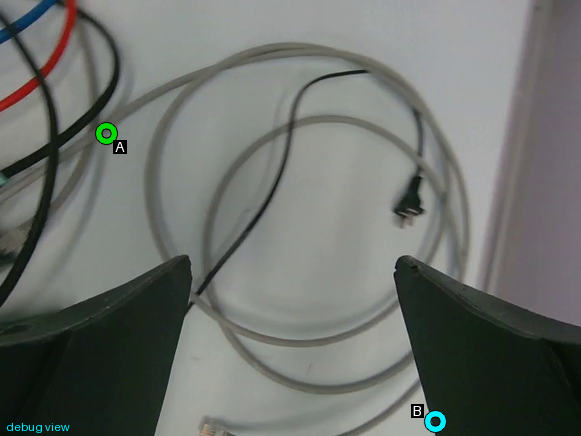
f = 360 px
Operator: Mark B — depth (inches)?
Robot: 4 inches
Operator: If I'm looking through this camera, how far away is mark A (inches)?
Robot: 11 inches
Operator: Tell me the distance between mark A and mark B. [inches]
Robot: 12 inches
